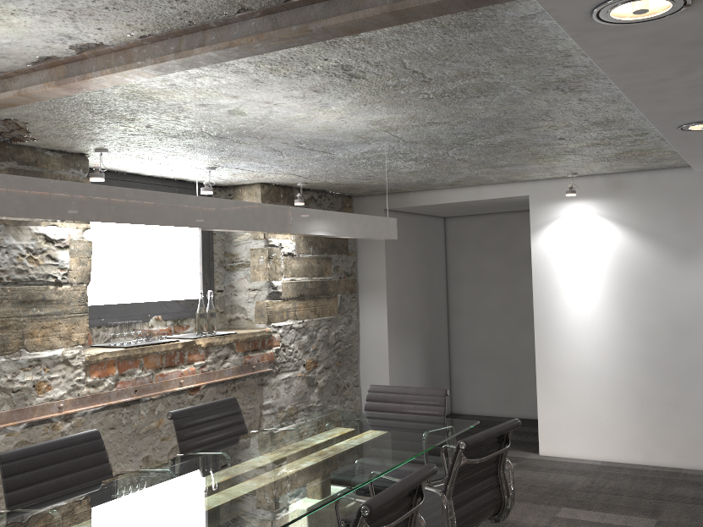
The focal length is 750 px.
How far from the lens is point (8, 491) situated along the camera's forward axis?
108 inches

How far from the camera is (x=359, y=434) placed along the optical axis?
11.5 feet

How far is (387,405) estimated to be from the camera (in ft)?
13.4

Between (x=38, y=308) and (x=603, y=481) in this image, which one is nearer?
(x=38, y=308)

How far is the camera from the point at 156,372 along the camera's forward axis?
450 cm

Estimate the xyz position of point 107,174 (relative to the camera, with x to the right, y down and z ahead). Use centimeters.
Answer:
(-153, -56, 470)

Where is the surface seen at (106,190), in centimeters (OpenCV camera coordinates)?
(-74, -22, 225)

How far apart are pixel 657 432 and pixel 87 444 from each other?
409 centimetres

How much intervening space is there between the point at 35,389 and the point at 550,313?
3.75 meters

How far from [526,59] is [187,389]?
10.2 feet

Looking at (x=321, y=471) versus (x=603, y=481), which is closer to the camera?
(x=321, y=471)

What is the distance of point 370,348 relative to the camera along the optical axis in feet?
21.7

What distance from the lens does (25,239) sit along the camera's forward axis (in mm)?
3747

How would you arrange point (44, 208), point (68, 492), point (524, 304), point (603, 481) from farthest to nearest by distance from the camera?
point (524, 304) → point (603, 481) → point (68, 492) → point (44, 208)

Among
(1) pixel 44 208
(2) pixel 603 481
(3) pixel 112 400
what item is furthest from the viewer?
(2) pixel 603 481

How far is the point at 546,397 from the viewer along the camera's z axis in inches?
230

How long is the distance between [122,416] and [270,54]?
8.70 feet

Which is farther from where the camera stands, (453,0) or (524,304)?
(524,304)

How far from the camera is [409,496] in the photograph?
2.39 m

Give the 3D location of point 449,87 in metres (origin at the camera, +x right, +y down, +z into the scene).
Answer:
(0.37, -0.67, 2.84)

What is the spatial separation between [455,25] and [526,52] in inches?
15.1

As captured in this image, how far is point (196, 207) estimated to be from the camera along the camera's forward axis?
8.51 feet

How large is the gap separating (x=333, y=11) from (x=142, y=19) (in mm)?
531
